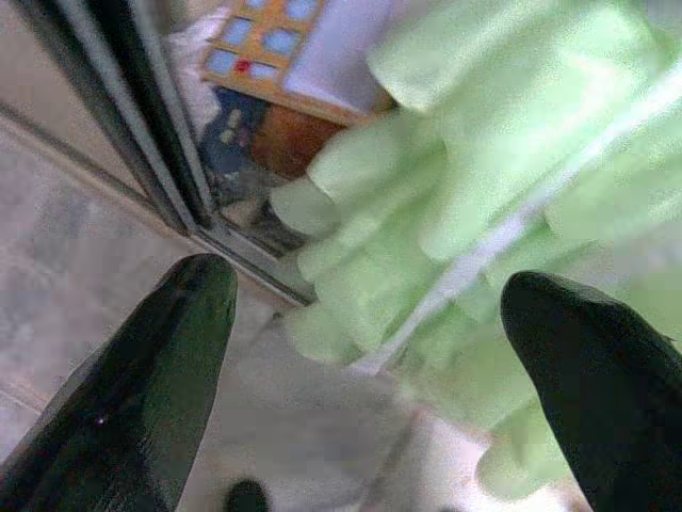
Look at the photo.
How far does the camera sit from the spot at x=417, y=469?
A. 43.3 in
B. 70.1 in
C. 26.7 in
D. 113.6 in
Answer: C
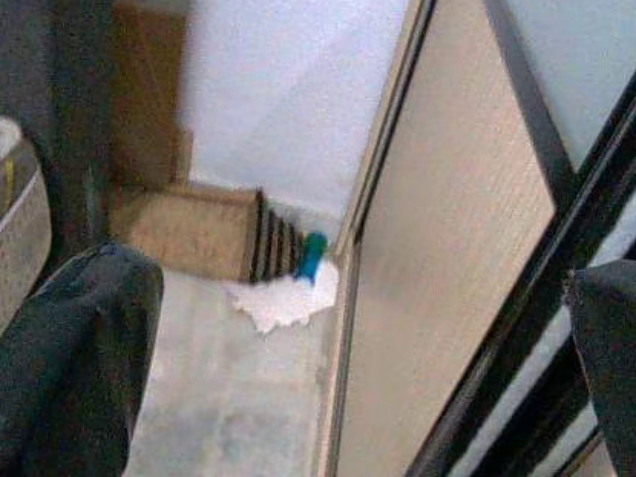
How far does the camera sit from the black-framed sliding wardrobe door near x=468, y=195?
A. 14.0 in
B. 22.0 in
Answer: B
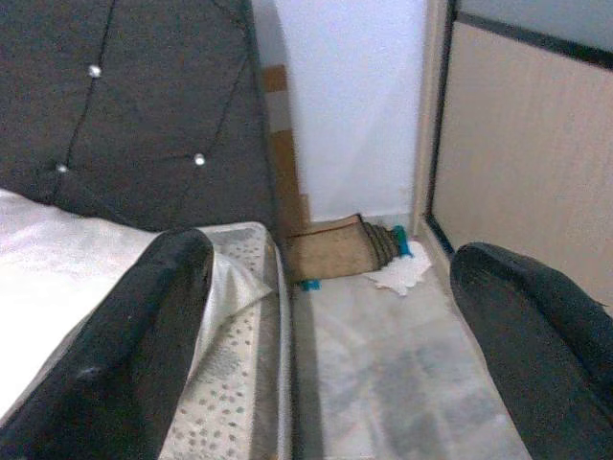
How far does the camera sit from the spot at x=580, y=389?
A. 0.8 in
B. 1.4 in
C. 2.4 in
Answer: C
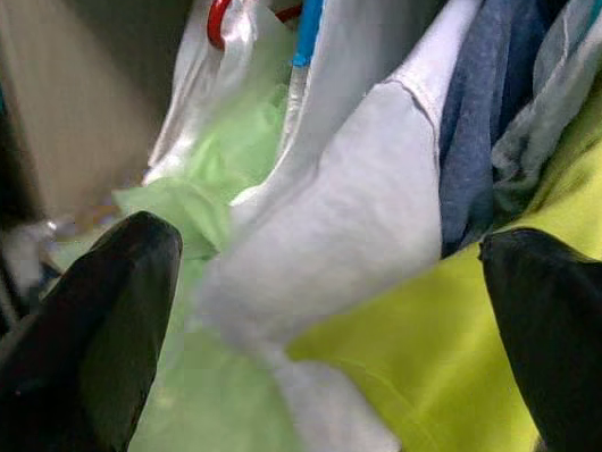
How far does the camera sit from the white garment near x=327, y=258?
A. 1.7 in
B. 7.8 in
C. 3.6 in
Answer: B
